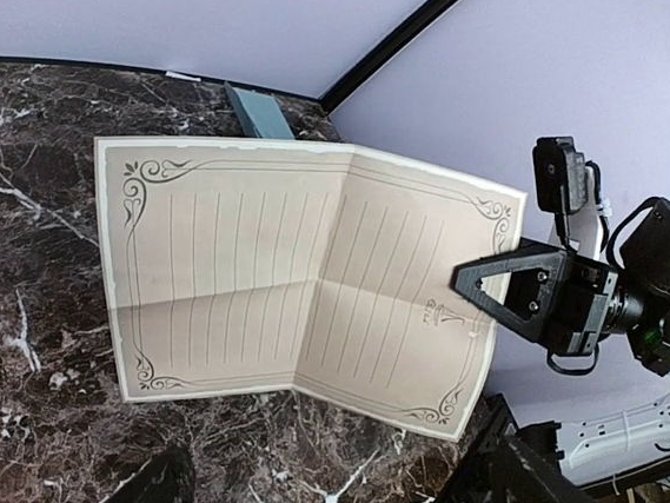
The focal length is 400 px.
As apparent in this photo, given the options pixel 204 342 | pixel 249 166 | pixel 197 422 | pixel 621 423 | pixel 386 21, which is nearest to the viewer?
pixel 249 166

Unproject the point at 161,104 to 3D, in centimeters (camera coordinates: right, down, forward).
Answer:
(-23.3, -19.8, 48.6)

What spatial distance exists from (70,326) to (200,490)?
0.582 feet

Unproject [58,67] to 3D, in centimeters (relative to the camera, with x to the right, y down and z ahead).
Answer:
(-34.2, -22.7, 38.2)

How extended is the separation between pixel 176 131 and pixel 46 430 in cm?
38.6

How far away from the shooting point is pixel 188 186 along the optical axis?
18.3cm

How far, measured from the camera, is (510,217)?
0.240 m

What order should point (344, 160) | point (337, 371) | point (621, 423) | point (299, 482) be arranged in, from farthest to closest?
point (621, 423) > point (299, 482) > point (337, 371) > point (344, 160)

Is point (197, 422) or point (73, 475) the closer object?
point (73, 475)

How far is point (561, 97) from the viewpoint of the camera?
59.6 cm

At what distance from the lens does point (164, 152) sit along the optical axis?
170 millimetres

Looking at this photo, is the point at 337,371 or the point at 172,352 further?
the point at 337,371

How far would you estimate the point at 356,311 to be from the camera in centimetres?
25.9

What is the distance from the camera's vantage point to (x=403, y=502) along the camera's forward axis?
17.03 inches

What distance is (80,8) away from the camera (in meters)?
0.365

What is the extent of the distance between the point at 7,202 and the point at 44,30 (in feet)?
0.807

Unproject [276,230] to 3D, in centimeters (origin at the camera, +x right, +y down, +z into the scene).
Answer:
(-3.2, -1.2, 21.9)

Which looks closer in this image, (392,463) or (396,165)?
(396,165)

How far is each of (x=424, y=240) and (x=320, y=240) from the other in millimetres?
61

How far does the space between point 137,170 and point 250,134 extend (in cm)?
42.6

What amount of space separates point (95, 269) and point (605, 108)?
2.496 feet

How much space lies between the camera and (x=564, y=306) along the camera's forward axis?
231mm

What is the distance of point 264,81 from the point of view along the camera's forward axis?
27.97 inches
